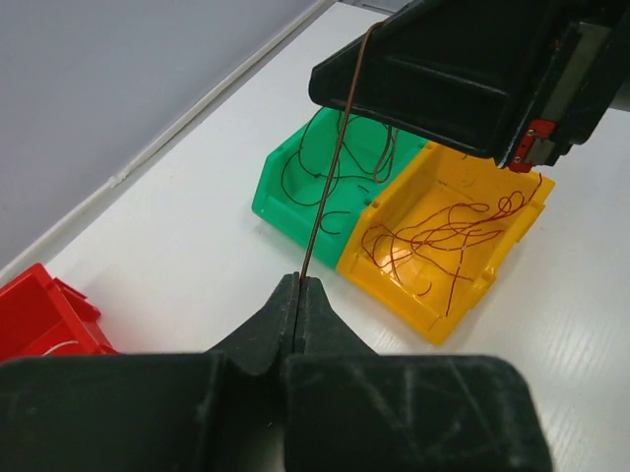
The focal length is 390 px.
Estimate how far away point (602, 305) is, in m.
0.36
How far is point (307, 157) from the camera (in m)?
0.44
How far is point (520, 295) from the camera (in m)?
0.38
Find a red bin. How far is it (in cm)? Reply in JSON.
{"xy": [46, 319], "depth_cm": 39.3}
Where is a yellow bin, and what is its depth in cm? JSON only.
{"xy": [427, 248], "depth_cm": 41.0}
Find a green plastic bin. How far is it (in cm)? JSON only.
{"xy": [289, 189], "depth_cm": 44.4}
